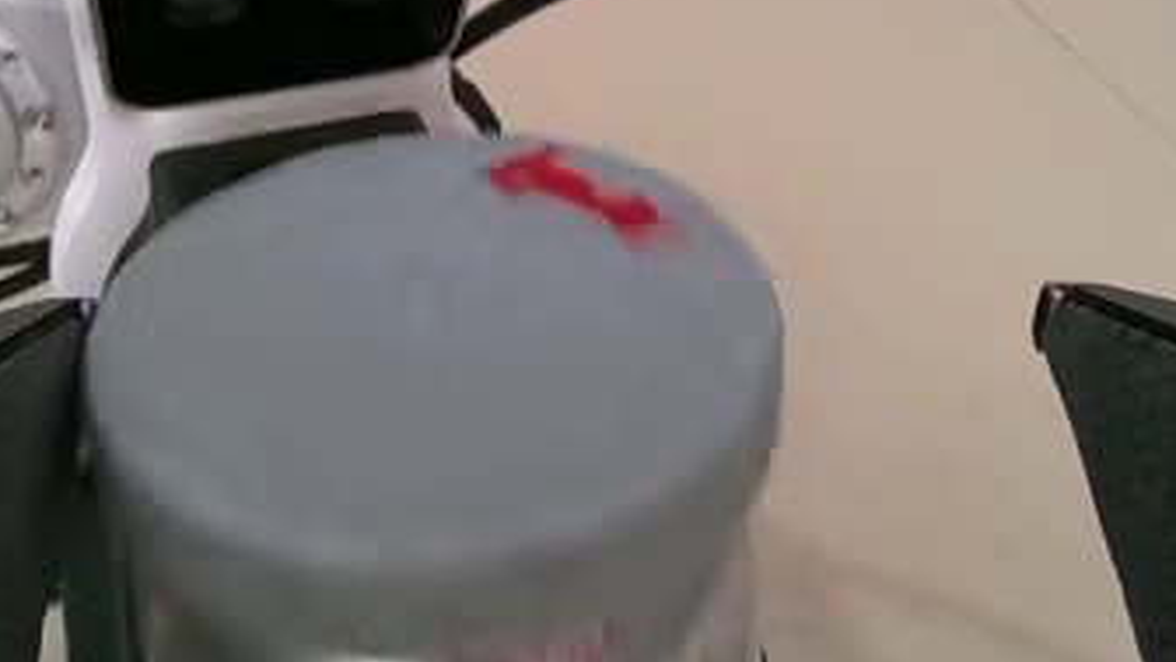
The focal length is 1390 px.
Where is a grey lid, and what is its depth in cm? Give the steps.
Pixel: (425, 390)
Edge pixels: (89, 392), (778, 392)
Span in pixels = 778 - 89 = 689 px
Real span ≈ 4.3 cm
Depth = focal length · real span / span in pixels = 1390 · 4.3 / 689 = 8.7 cm
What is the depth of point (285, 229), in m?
0.098
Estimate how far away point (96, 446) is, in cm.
8.7
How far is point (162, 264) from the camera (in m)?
0.097
